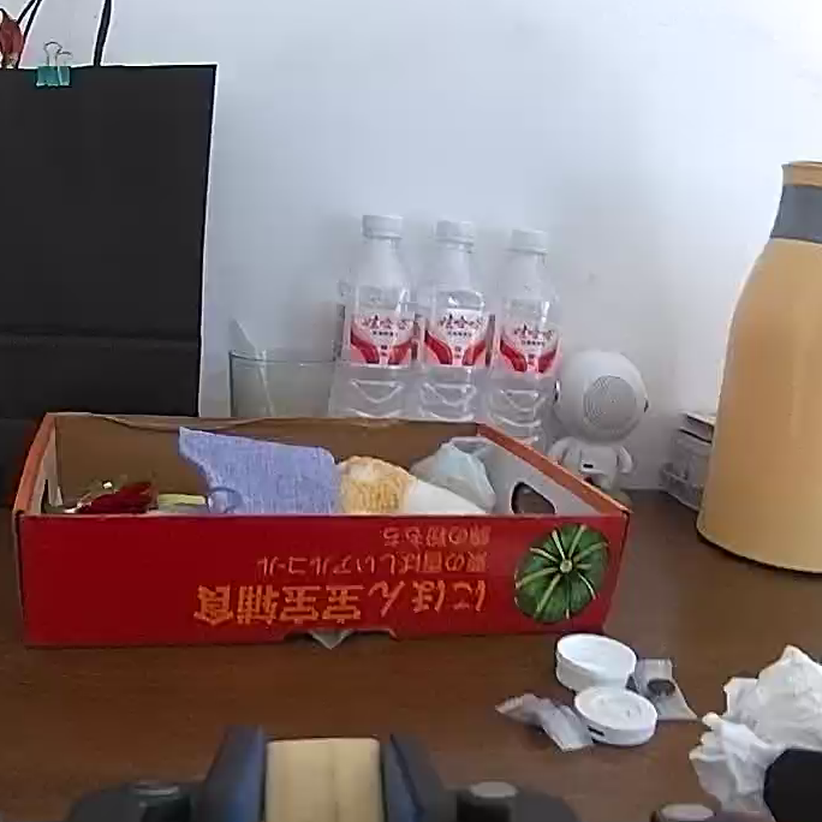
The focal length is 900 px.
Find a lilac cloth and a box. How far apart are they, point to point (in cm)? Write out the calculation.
Lilac cloth: at (302, 481), depth ~ 53.4 cm
Box: at (167, 578), depth ~ 43.5 cm
Offset across the image ~ 8.2 cm
Depth offset = 53.4 - 43.5 = 9.9 cm
Straight-line distance = sqrt(offset across the image**2 + depth offset**2) = sqrt(8.2**2 + 9.9**2) = 12.9 cm
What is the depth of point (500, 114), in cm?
71.0
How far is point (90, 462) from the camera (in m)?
0.61
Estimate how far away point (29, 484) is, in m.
0.46
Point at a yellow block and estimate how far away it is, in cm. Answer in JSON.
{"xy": [321, 785], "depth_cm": 12.3}
